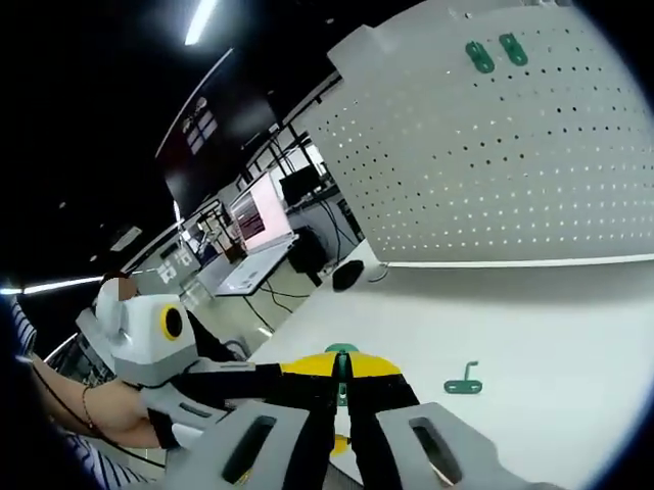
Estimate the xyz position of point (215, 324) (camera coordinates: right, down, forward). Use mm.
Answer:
(-2041, 1199, 2962)

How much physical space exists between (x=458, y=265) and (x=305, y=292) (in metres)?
2.220

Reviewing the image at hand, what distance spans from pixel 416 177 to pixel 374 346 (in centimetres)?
27.6

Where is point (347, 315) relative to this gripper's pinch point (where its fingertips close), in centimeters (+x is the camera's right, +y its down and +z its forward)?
(0.4, 7.4, 28.7)

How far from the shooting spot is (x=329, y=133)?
36.2 centimetres

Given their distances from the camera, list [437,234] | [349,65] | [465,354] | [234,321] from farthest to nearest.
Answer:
[234,321]
[349,65]
[437,234]
[465,354]

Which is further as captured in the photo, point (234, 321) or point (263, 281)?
point (234, 321)

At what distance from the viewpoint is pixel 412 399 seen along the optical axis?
0.060m

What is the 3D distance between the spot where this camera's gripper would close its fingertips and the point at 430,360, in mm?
179

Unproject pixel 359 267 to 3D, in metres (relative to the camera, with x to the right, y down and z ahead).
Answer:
(0.048, 0.043, 0.543)

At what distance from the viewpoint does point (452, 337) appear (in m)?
0.251

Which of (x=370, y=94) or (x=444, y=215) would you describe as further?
(x=444, y=215)

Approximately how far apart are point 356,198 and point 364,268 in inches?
7.59

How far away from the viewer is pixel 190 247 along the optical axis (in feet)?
15.642

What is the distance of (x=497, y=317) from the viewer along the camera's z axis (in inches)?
9.02

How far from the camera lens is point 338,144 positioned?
0.368 meters

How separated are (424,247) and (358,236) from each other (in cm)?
218.1

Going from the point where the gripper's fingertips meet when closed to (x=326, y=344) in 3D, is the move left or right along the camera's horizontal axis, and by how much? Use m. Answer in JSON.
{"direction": "left", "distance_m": 0.036}

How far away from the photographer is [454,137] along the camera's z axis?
0.768 feet

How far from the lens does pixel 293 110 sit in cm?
377.2

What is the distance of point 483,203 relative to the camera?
0.861 feet

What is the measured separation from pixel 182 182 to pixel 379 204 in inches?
29.97

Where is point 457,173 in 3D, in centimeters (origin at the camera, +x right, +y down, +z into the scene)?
(16.9, -11.2, 26.5)

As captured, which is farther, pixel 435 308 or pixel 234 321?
pixel 234 321

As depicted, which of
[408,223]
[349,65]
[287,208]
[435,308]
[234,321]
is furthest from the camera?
[287,208]

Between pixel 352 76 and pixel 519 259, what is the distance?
3014 millimetres

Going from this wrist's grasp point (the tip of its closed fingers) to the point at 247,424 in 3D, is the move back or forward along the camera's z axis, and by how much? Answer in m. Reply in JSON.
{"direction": "back", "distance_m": 0.084}
